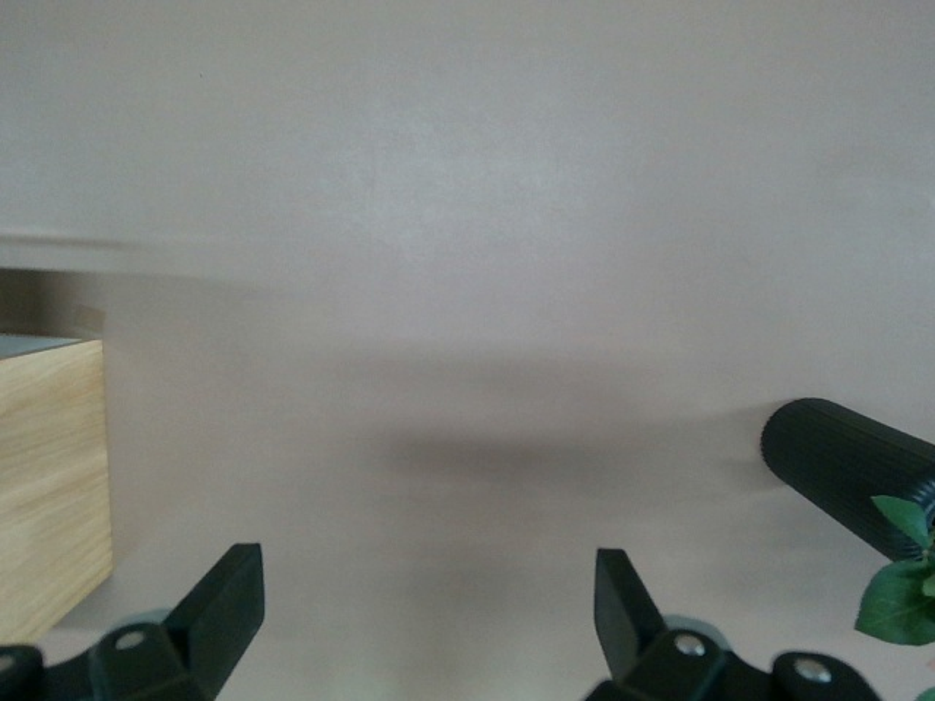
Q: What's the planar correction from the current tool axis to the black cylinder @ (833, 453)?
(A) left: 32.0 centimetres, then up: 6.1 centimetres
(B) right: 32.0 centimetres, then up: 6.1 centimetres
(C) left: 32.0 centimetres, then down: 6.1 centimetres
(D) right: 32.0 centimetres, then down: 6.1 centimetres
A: D
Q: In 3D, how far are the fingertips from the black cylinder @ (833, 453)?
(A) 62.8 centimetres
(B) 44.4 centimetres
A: B
